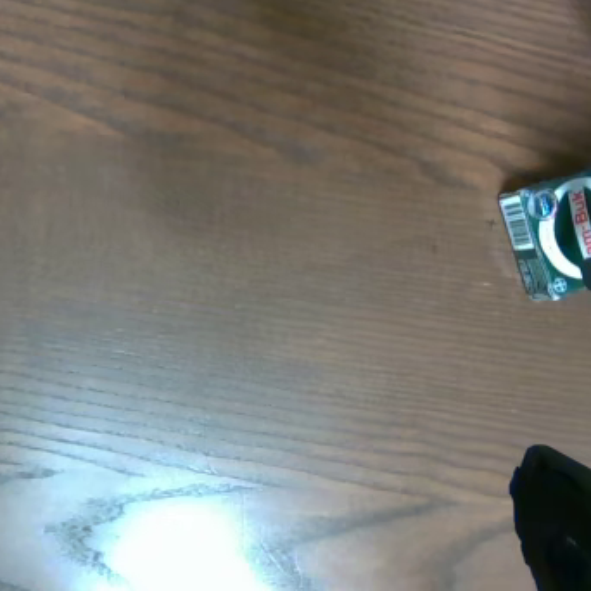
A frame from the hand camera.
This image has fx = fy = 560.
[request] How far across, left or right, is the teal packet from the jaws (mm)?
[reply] 182 mm to the right
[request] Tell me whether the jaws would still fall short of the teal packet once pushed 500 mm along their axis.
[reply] no
